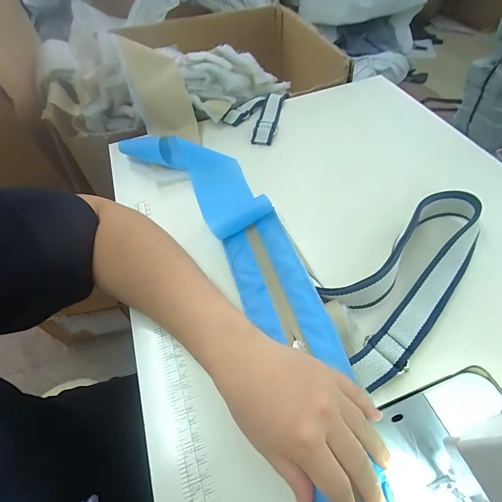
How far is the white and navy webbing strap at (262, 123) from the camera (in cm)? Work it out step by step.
Opposite edges: (221, 119), (279, 119)
Actual size: about 10.0 cm
Size in the image = 279 - 221 = 58 px
Focal length: about 300 px
Depth = focal length * actual size / size in the image = 300 * 10.0 / 58 = 51.7 cm
